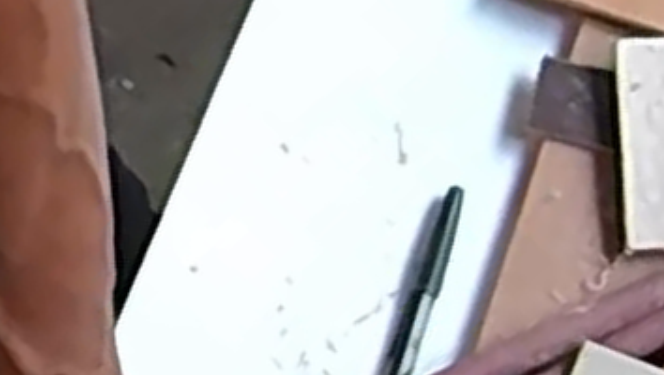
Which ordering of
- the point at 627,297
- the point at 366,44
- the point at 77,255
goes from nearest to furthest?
the point at 77,255
the point at 627,297
the point at 366,44

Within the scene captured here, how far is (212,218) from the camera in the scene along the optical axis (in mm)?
520

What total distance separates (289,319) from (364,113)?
0.269 ft

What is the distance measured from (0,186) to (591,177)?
9.10 inches

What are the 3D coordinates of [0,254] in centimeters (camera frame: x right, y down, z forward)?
(-8.3, 1.7, 36.4)

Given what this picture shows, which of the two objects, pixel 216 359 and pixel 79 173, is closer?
pixel 79 173

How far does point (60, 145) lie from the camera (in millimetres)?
345

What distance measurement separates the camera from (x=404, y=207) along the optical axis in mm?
512

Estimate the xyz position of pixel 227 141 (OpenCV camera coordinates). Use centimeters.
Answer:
(-3.8, -1.7, 52.8)

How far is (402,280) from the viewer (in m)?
0.503

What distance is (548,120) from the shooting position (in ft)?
1.675

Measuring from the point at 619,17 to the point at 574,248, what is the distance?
0.285ft

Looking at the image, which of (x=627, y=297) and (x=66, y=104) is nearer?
(x=66, y=104)

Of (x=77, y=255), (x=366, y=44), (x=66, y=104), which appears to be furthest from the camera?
(x=366, y=44)

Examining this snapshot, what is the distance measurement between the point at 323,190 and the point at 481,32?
0.275ft

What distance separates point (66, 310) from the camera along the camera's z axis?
1.269ft

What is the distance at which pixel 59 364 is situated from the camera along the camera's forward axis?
398 millimetres

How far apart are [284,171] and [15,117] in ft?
0.647

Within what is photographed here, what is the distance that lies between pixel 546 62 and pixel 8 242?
0.754 ft

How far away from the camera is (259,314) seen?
506 mm

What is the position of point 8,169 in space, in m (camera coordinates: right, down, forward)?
(-0.076, -0.004, 0.340)

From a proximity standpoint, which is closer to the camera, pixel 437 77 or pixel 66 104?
pixel 66 104

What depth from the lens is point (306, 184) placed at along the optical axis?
1.707ft
